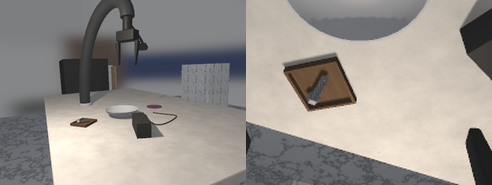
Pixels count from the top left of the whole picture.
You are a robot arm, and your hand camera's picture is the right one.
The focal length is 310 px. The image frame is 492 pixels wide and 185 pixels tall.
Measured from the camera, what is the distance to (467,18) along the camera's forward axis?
1.308 feet

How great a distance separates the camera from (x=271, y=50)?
1.495 ft

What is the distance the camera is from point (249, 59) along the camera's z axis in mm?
471

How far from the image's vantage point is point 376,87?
1.645 feet

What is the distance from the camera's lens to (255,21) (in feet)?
1.380
